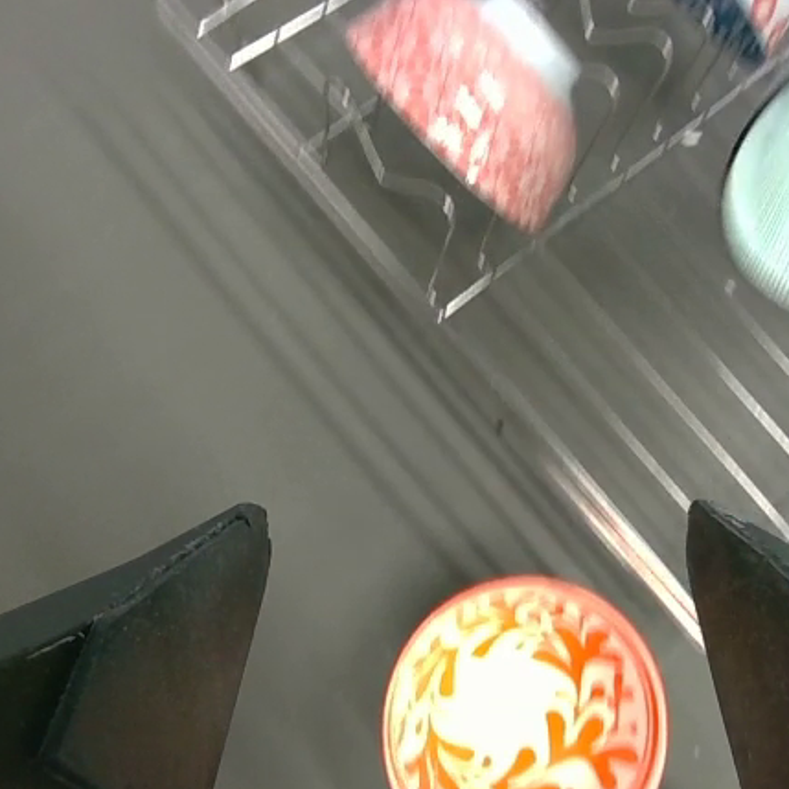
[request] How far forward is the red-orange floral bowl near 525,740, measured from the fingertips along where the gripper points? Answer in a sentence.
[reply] The approach depth from the fingertips to the red-orange floral bowl near 525,740 is about 0.8 in.
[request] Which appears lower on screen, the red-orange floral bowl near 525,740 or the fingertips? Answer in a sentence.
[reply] In the photo, the red-orange floral bowl near 525,740 appears lower than the fingertips.
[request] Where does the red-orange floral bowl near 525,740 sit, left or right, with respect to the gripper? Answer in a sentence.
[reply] To reach the red-orange floral bowl near 525,740, the hand has to go right.
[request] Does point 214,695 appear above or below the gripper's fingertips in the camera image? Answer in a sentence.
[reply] In the camera image, point 214,695 is below the gripper's fingertips.
